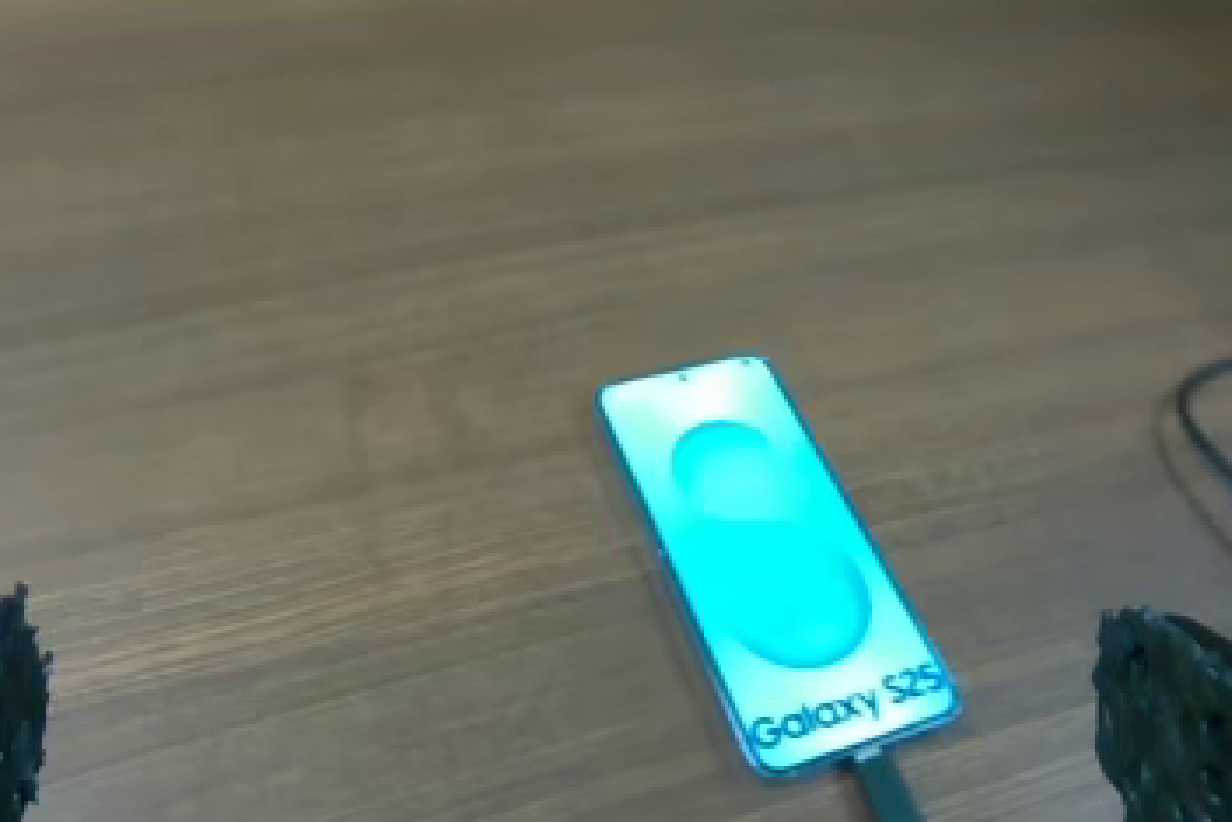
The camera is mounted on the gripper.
the phone at (827, 673) real-world length:
5.6 inches
the phone at (827, 673) depth estimate:
13.5 inches
